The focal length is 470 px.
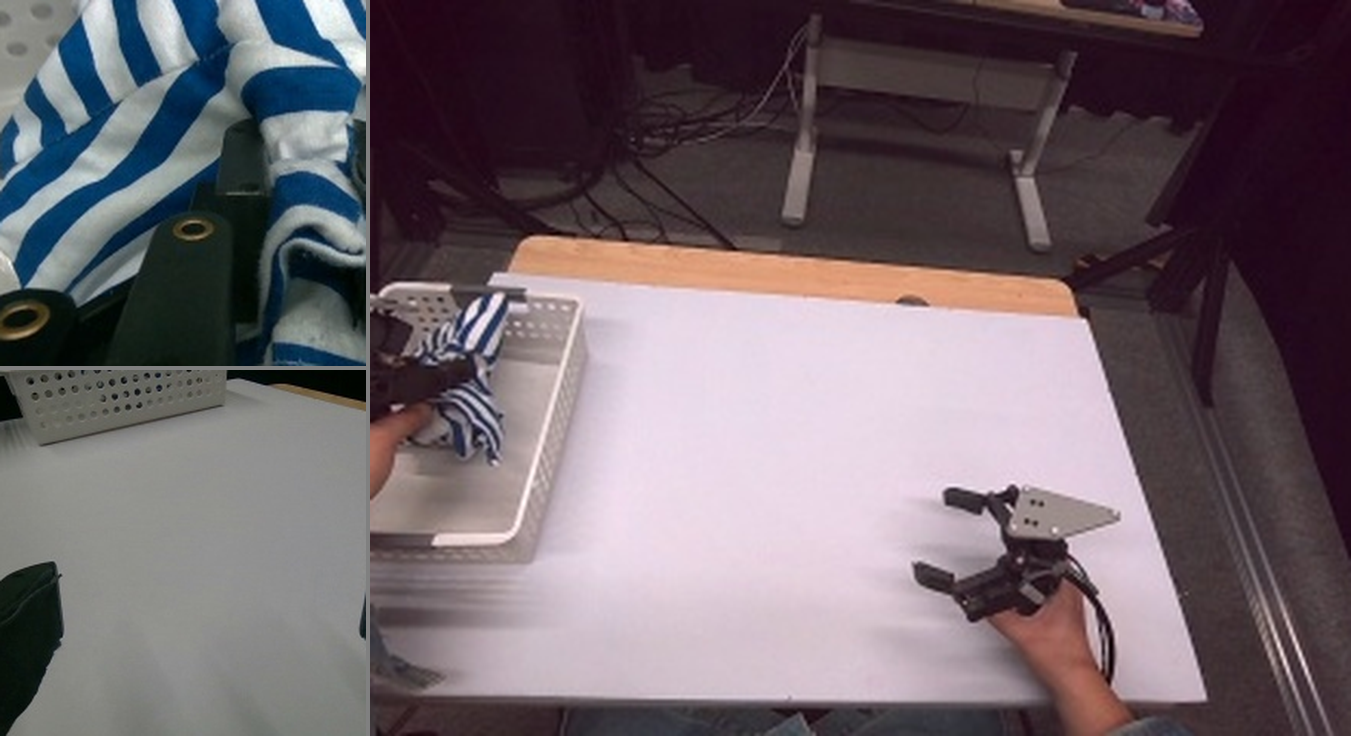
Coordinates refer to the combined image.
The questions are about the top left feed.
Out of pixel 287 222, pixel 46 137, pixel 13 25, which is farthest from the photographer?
pixel 13 25

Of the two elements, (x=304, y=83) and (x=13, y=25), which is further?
(x=13, y=25)

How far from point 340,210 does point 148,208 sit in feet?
0.188

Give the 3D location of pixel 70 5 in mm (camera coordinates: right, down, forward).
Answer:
(-40, -66, 182)

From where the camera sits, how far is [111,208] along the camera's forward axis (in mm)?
129

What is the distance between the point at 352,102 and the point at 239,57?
0.090 ft

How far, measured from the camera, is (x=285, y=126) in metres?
0.096

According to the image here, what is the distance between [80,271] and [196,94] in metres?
0.057

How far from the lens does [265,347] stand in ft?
0.263

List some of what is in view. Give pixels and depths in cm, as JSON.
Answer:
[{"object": "striped cloth", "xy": [310, 208], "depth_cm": 8.0}]

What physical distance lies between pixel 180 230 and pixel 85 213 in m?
0.062

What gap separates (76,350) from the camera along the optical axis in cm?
6.6

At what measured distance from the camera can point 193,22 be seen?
0.384 feet

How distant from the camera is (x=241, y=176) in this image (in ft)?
0.285

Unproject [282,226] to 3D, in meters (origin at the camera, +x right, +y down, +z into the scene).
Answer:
(0.017, 0.008, 0.081)

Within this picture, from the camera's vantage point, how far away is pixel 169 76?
0.123 m

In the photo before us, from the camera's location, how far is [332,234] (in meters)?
0.078

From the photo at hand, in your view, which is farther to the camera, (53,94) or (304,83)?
(53,94)
